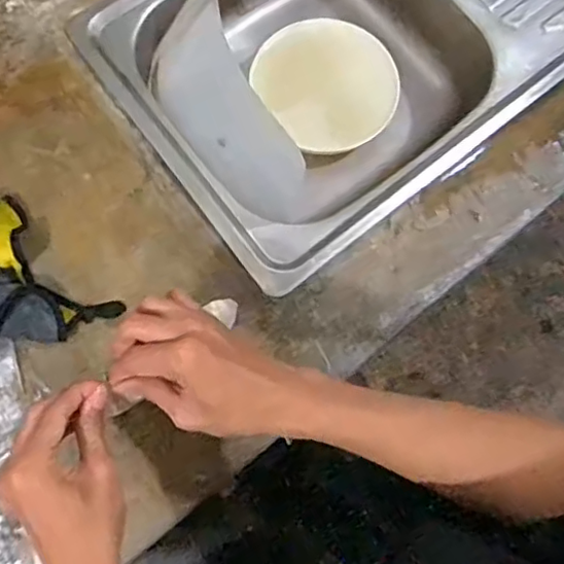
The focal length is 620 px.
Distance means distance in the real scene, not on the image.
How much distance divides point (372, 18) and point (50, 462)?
0.640m

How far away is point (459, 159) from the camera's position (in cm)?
64.5

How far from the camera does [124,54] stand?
0.646 meters

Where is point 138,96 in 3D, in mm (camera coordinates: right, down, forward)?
(-156, -202, 641)

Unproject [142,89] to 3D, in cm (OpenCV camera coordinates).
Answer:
(-15.3, -21.2, 64.5)

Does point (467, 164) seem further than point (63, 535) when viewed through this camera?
Yes

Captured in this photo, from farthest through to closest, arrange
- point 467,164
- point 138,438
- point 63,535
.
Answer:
point 467,164 > point 138,438 > point 63,535

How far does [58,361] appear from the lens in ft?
1.950

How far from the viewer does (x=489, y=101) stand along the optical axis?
26.86 inches

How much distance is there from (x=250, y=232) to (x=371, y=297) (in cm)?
13.4

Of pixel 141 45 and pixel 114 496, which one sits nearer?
pixel 114 496

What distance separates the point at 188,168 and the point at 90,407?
270 mm

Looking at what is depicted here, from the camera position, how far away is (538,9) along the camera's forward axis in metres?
0.699

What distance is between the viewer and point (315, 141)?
2.461 feet

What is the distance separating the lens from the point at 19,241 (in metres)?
0.602

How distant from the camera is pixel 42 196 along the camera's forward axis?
61.5 centimetres

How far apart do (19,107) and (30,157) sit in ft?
0.208

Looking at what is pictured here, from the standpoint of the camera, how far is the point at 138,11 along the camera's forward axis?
2.137 ft

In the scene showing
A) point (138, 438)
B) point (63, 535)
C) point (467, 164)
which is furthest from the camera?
point (467, 164)

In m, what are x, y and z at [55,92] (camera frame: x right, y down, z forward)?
(-0.248, -0.207, 0.637)

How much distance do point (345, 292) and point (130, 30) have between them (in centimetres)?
37.0

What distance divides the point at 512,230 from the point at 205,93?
0.340 meters
